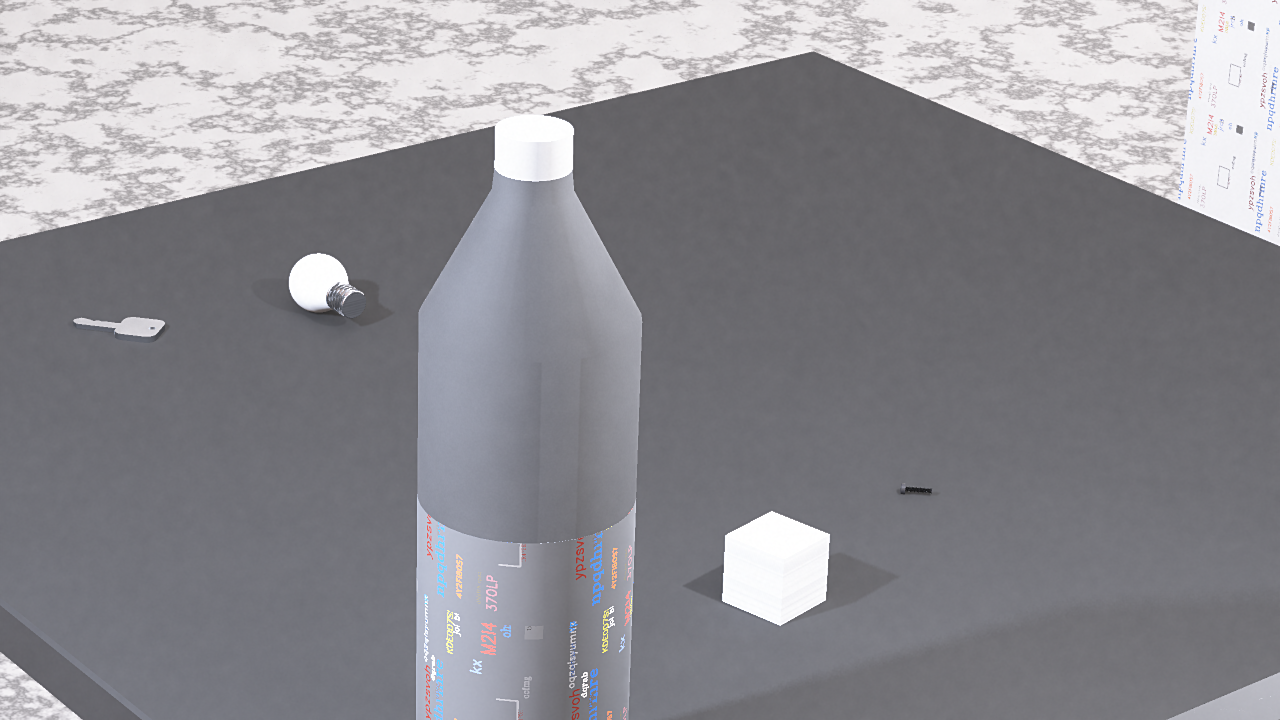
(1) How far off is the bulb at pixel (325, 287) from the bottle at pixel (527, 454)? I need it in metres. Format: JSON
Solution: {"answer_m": 0.60}
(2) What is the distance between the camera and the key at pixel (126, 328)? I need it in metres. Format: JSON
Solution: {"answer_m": 1.86}
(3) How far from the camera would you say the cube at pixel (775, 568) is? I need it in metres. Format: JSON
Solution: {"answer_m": 1.57}
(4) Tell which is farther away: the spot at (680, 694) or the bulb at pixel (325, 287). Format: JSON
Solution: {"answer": "bulb at pixel (325, 287)"}
